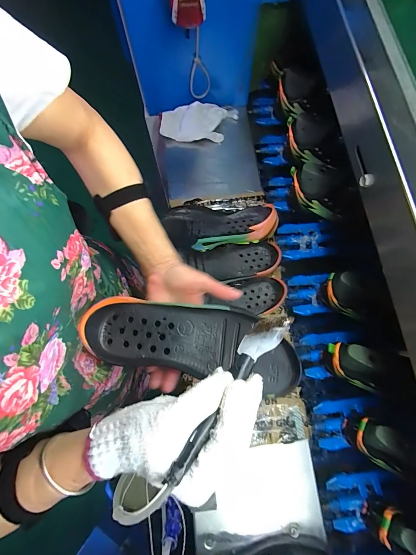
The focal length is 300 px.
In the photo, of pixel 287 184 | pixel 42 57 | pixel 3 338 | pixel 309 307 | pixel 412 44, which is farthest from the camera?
pixel 287 184

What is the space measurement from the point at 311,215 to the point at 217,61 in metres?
0.463

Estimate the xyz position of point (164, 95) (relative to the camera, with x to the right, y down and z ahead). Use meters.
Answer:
(-0.118, -0.493, 0.805)

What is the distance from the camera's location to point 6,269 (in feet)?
0.640

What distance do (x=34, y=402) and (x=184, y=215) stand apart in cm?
52.1

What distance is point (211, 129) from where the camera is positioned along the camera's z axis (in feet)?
2.581

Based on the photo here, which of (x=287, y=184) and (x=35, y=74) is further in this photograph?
(x=287, y=184)

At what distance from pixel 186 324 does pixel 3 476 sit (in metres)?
0.238

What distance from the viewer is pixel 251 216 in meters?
0.669

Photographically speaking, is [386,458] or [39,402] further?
[386,458]

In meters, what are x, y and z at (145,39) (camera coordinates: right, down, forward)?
(-0.152, -0.580, 0.725)

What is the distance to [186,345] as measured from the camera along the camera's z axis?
37.4cm

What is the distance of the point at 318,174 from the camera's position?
65.5cm

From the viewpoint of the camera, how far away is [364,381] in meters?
0.571

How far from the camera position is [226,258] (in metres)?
0.679

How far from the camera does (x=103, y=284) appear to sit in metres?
0.413

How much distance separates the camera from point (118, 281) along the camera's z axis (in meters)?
0.461

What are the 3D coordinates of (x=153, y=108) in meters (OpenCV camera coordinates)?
(-0.150, -0.470, 0.827)

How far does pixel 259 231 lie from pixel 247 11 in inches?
18.96

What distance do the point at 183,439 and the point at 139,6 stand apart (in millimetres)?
864

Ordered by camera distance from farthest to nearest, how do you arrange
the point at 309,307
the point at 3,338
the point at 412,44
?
the point at 309,307 > the point at 412,44 > the point at 3,338

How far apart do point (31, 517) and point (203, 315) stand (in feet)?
0.852

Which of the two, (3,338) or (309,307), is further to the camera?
(309,307)
